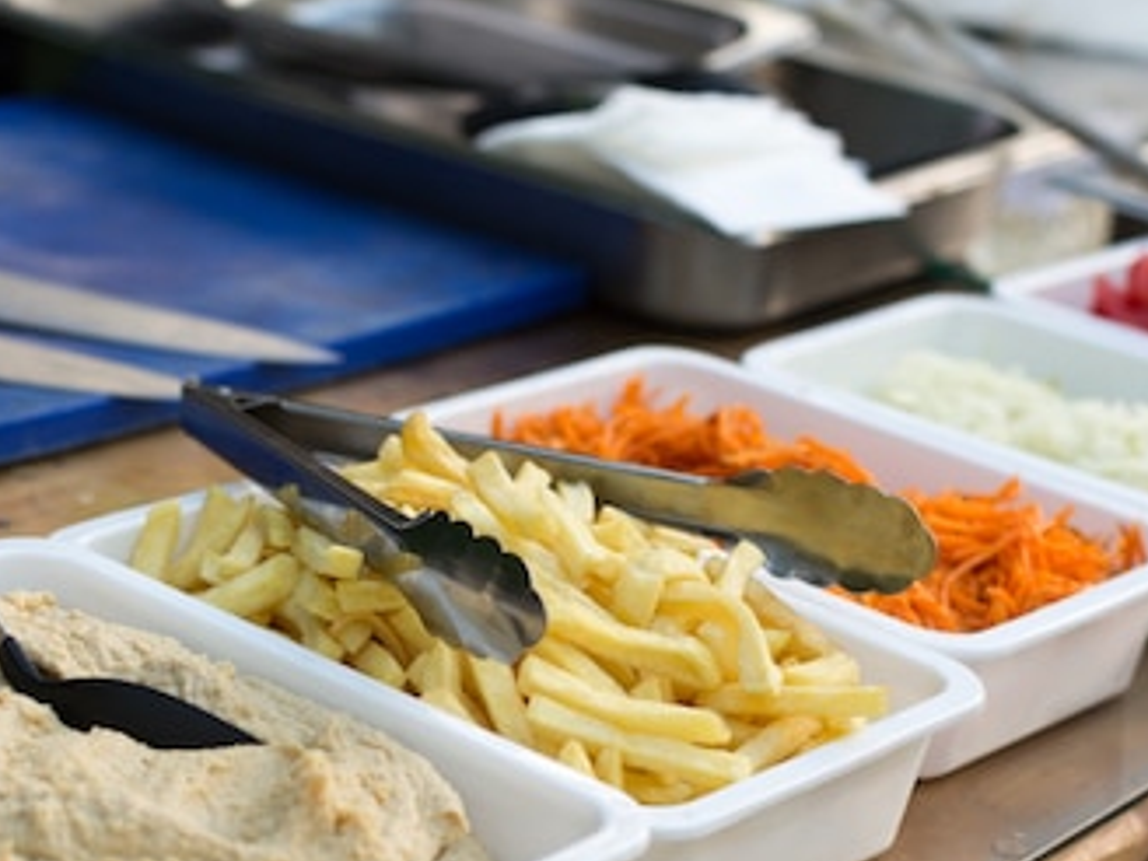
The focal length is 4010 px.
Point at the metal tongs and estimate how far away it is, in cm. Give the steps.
Pixel: (680, 498)
Edge pixels: (190, 428), (932, 547)
Apparent span = sqrt((932 - 190)^2 + (547 - 428)^2) = 751 px
True span: about 22.7 cm
Depth = focal length * true span / apparent span = 4010 * 22.7 / 751 = 121.2 cm
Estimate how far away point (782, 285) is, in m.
1.545
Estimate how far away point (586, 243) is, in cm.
157.5
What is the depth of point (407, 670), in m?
1.137
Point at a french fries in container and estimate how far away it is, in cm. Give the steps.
Pixel: (607, 677)
Edge pixels: (68, 530), (901, 810)
Apparent span = sqrt((901 - 68)^2 + (810 - 530)^2) = 879 px
True span: about 24.6 cm
Depth = focal length * true span / apparent span = 4010 * 24.6 / 879 = 112.2 cm
